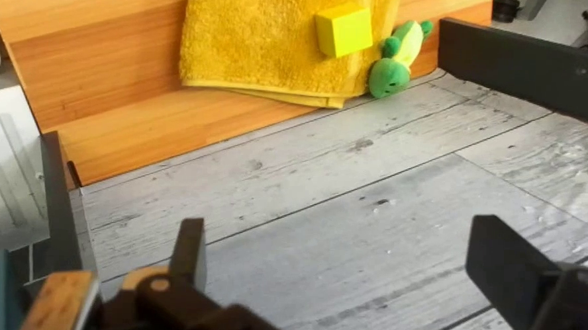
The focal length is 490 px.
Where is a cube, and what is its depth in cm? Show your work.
Pixel: (344, 30)
Endpoints: (317, 34), (371, 26)
Size in the image = sqrt((371 - 317)^2 + (34 - 26)^2) = 55 px
Real size: about 4.1 cm
Distance = focal length * real size / size in the image = 490 * 4.1 / 55 = 36.5 cm
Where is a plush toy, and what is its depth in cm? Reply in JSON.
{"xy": [392, 65], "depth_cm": 38.6}
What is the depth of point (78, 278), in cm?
11.1
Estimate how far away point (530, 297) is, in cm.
12.1
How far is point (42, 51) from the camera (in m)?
0.309
